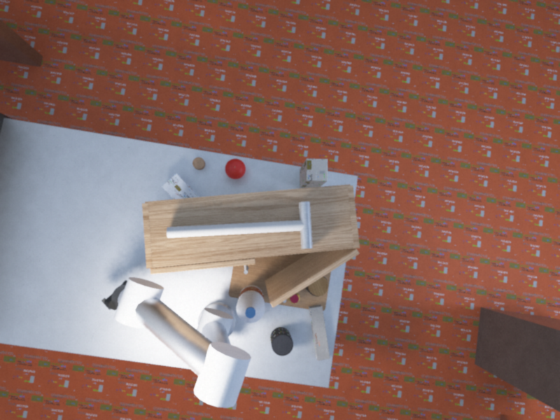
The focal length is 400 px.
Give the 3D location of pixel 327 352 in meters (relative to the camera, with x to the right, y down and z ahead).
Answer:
(0.168, 0.506, 1.404)

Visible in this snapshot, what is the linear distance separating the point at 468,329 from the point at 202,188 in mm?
1666

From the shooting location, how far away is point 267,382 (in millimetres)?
2077

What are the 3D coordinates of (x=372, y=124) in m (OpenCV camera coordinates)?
(0.517, -0.482, 2.219)

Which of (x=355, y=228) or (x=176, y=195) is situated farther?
(x=176, y=195)

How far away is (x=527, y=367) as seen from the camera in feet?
5.76

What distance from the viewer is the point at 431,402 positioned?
2122 millimetres

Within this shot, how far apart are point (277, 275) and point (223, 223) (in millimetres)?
487

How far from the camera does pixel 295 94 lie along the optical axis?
2.21 metres

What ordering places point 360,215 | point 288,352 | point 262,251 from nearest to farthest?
point 262,251, point 288,352, point 360,215

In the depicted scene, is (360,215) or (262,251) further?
(360,215)

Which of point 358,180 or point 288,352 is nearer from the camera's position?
point 288,352

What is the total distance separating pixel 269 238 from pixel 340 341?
1.38 m

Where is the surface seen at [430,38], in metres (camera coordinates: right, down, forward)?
(0.866, -0.992, 2.281)

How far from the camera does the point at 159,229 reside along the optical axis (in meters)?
0.93

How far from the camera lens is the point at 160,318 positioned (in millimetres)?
1003

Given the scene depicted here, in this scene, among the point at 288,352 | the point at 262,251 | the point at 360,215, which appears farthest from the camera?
the point at 360,215

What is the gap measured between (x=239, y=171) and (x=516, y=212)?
66.93 inches

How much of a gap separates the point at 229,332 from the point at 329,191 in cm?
70.5

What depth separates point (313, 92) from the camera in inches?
87.08

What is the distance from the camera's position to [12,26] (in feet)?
7.00

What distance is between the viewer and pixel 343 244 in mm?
958

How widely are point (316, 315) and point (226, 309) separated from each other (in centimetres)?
32.2
